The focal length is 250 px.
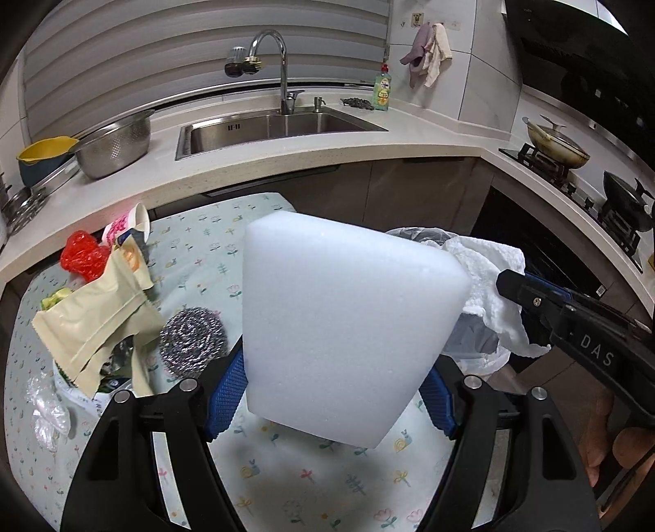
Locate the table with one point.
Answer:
[310,483]

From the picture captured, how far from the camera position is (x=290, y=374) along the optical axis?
0.312 feet

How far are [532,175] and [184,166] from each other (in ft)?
3.28

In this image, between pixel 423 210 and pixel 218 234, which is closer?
pixel 218 234

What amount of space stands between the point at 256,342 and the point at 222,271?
248mm

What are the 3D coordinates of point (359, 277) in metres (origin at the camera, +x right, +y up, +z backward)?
(0.009, -0.003, -0.073)

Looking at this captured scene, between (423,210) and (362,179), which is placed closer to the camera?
(362,179)

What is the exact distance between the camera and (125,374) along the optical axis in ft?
0.51

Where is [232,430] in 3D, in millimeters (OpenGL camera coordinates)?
(-86, -147, -177)

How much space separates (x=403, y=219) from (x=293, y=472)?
0.77 m

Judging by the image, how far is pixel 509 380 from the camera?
87.4cm

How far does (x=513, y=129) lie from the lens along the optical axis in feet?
3.15

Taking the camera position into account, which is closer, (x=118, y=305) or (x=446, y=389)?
(x=446, y=389)

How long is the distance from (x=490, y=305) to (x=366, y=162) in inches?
19.94

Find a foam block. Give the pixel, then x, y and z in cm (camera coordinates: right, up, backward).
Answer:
(348, 323), at (0.6, -1.9, -8.0)

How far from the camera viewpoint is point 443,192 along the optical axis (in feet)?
2.65

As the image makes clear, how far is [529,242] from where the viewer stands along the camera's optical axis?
0.69 m

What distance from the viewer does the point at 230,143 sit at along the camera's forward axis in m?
0.79

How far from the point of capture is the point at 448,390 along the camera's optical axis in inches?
2.83
